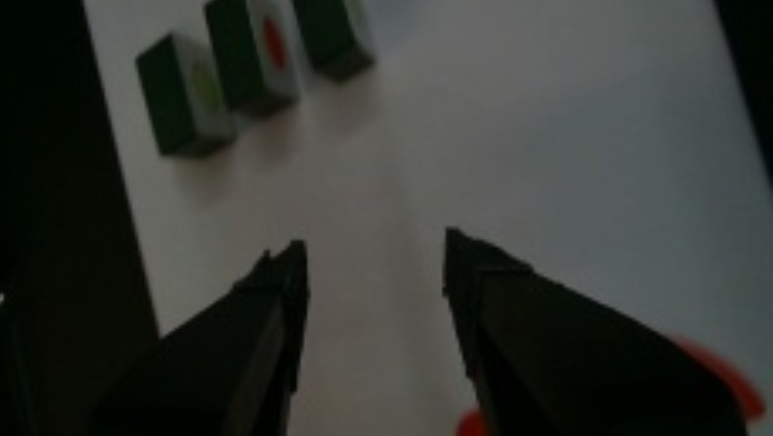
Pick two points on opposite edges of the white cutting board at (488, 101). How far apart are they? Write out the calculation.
True size: about 26.9 cm
Edges: (131, 209), (720, 32)
Apparent size = sqrt((720 - 131)^2 + (209 - 32)^2) = 615 px
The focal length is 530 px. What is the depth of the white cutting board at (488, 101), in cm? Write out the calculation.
Distance = focal length * true size / apparent size = 530 * 26.9 / 615 = 23.2 cm
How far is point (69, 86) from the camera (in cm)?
27.6
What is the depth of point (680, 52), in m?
0.211
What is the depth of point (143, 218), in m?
0.266
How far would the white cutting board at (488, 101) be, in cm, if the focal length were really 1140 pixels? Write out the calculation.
Distance = focal length * true size / apparent size = 1140 * 26.9 / 615 = 49.9 cm
